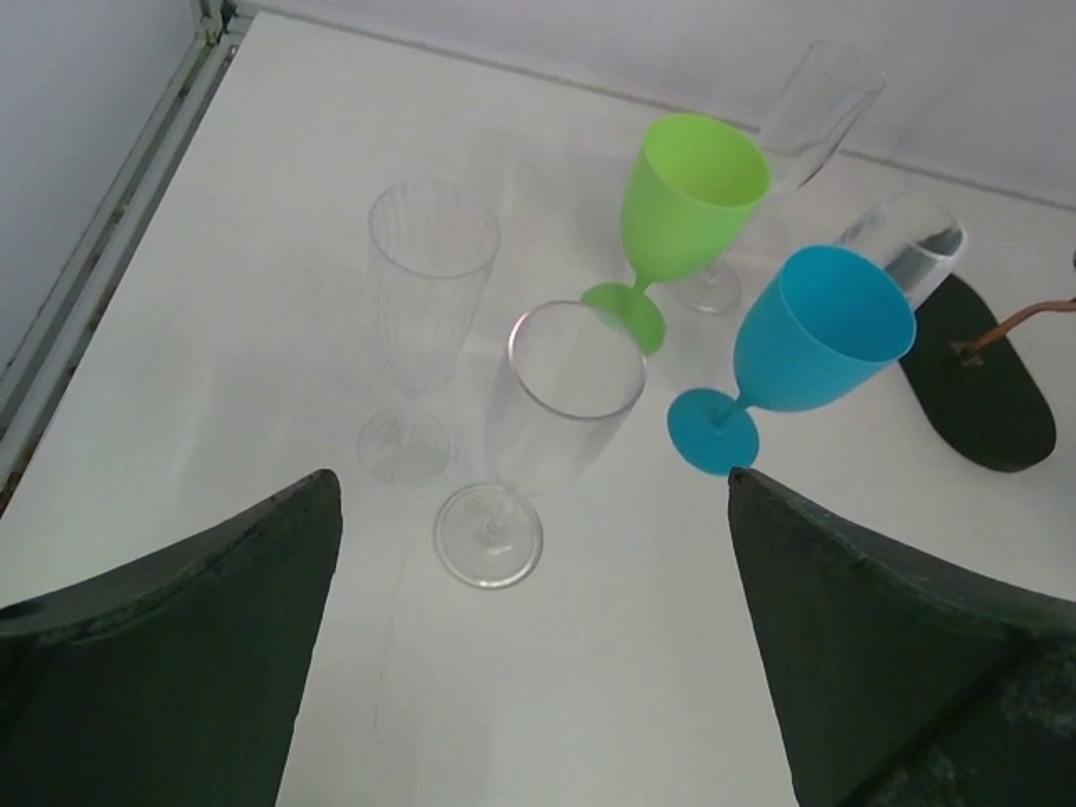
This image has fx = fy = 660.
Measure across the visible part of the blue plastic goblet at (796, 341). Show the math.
Physical size ≈ 18.3 cm
Opposite edges: (669, 432), (888, 276)
Size in the image = sqrt((888 - 669)^2 + (432 - 276)^2) = 269 px
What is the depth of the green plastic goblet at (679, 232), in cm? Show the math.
Physical size ≈ 6.9 cm
Opposite edges: (625, 194), (715, 257)
Size in the image = sqrt((715 - 625)^2 + (257 - 194)^2) = 110 px
Depth = focal length * physical size / size in the image = 660 * 6.9 / 110 = 41.4 cm
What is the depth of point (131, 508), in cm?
38.2
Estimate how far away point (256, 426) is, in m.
0.423
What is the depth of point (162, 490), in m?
0.391
